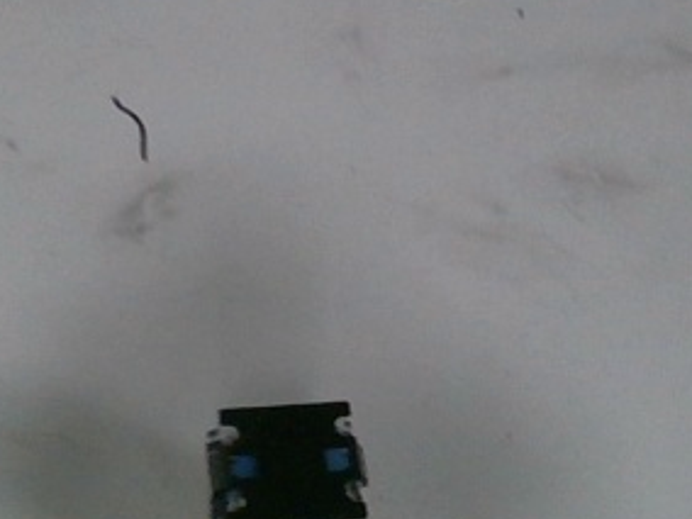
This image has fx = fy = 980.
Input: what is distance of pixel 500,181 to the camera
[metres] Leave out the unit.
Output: 0.39
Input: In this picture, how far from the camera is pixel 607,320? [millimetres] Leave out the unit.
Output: 356
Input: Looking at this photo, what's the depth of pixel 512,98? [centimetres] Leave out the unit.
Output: 41
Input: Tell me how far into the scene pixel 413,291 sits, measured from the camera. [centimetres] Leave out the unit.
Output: 35
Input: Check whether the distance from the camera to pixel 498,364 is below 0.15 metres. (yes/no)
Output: No
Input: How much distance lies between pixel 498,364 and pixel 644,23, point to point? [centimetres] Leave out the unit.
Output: 20
